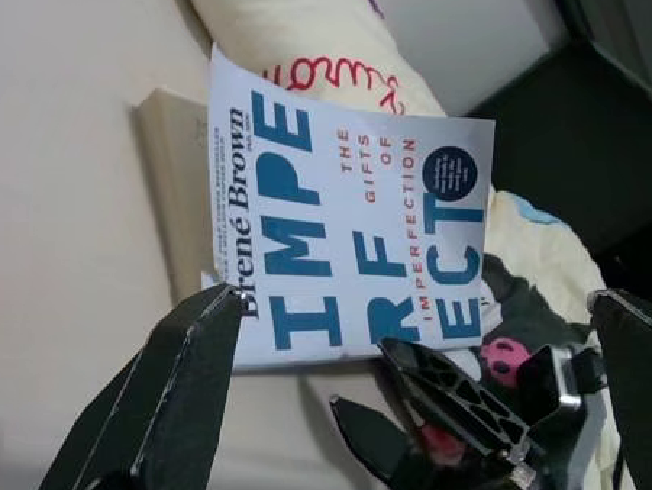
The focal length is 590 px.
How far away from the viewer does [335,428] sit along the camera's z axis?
0.933ft

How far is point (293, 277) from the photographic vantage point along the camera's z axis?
0.919 ft

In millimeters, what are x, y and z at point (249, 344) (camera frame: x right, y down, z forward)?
(-32, 42, 254)

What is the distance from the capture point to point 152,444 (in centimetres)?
7.3

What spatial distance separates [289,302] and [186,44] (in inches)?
9.90

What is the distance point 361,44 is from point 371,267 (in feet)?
0.727

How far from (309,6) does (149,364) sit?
0.428 metres

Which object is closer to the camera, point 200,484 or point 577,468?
point 200,484

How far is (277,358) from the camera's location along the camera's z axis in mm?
262

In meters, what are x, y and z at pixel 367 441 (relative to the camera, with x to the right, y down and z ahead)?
(0.020, 0.093, 0.280)

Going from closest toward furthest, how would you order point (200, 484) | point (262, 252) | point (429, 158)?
point (200, 484) → point (262, 252) → point (429, 158)

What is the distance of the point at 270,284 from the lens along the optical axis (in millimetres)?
270

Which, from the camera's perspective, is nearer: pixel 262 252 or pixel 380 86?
pixel 262 252

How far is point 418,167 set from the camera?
35.6cm

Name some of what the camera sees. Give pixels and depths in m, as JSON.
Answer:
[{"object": "book", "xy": [345, 228], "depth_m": 0.313}]

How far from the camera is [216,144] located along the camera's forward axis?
0.272 metres

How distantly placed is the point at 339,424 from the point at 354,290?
0.066 m

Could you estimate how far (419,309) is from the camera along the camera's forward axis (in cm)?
33.5
